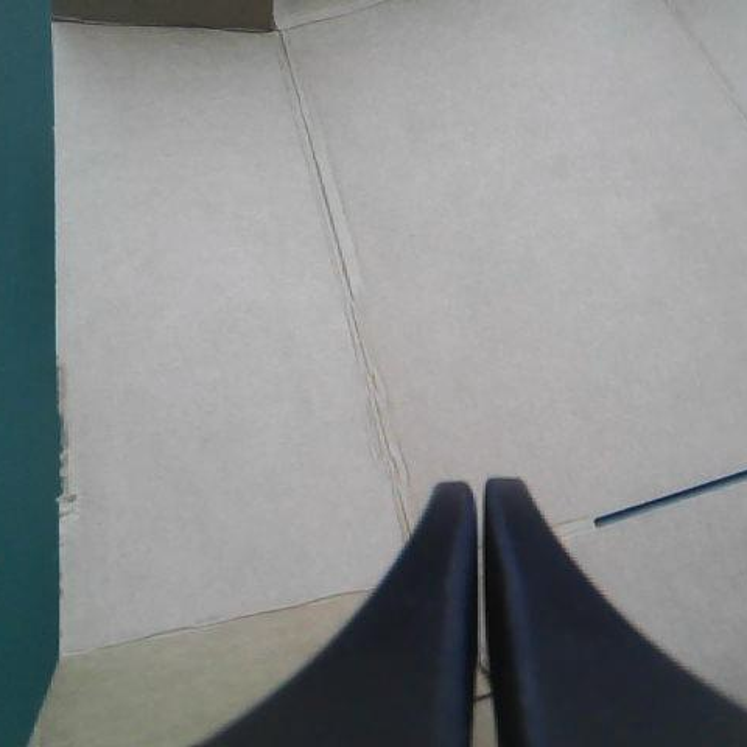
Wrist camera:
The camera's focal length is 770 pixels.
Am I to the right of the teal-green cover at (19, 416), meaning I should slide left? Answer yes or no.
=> Yes.
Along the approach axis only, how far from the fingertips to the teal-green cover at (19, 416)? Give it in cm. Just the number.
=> 16.1
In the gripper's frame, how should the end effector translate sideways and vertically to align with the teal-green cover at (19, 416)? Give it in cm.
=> left 16.8, then down 5.9
